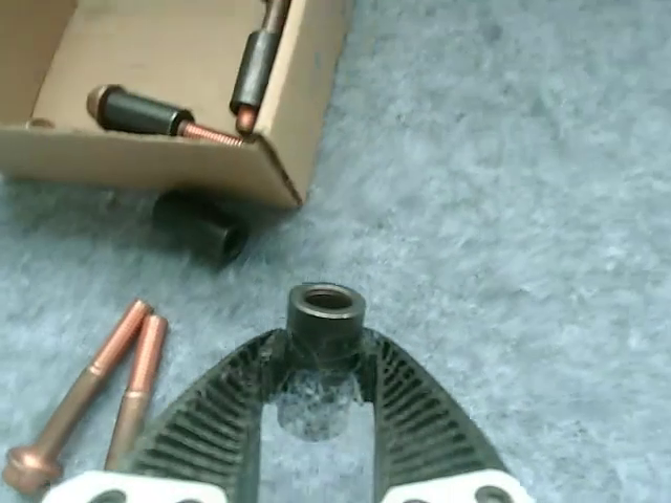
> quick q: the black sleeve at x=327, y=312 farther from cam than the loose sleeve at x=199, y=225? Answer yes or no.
no
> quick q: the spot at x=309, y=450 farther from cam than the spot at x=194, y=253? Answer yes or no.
no
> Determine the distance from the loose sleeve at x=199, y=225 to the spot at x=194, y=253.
1.9 cm or so.
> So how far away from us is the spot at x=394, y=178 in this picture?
18.9 cm, roughly.
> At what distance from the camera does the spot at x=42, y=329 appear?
Roughly 19.6 cm from the viewpoint.
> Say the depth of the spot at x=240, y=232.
18.5 cm from the camera.
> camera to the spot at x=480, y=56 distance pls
Around 19.9 cm.
